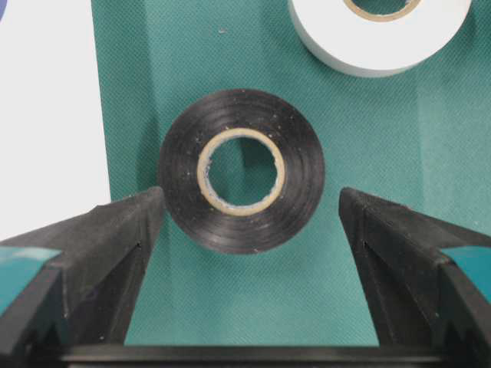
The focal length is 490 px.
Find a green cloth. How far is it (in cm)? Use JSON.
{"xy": [404, 137], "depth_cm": 21.9}
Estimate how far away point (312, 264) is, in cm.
22.2
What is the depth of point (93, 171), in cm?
18.1
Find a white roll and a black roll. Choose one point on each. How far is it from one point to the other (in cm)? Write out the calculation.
White roll: pixel (362, 44), depth ≈ 20.1 cm
Black roll: pixel (249, 110), depth ≈ 20.3 cm
Offset in the image plane ≈ 5.4 cm
Depth offset = 20.3 - 20.1 = 0.2 cm
Distance = sqrt(offset in the image plane^2 + depth offset^2) = sqrt(5.4^2 + 0.2^2) = 5.4 cm
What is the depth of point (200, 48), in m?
0.22
